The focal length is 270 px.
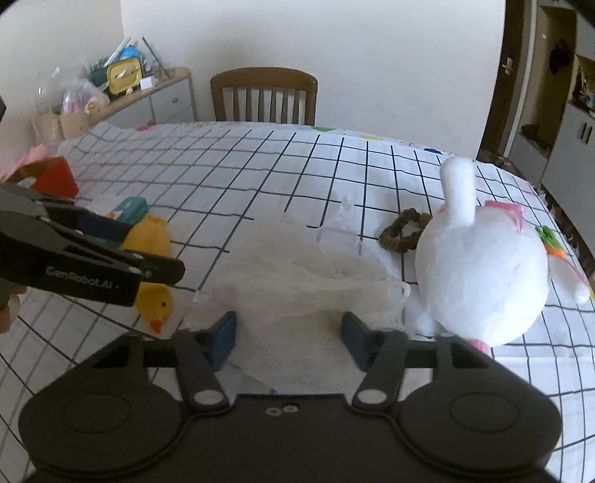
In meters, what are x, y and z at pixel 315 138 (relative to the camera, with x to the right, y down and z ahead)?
(0.036, -0.177, 0.401)

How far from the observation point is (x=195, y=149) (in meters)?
0.389

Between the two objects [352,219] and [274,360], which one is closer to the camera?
[274,360]

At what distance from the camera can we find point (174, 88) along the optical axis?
885 mm

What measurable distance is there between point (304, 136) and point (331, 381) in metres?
0.371

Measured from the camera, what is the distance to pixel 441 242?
0.154 metres

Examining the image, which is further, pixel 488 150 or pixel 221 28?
pixel 488 150

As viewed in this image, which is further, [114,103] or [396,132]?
[396,132]

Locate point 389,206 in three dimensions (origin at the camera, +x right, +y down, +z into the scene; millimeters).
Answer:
(104, -50, 281)

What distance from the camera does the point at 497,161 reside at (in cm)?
200.6

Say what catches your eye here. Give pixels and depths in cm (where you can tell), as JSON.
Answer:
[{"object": "bench", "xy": [260, 175], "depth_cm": 32.5}, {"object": "white mesh cloth", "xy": [309, 290]}]

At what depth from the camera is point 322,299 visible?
142 mm

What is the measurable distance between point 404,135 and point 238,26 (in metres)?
0.817

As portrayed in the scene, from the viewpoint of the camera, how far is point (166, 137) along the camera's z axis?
43.9 centimetres

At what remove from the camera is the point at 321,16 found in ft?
2.422

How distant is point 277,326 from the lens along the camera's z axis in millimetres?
139

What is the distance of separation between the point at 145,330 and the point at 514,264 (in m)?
0.246

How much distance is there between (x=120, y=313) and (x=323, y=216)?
8.04 inches
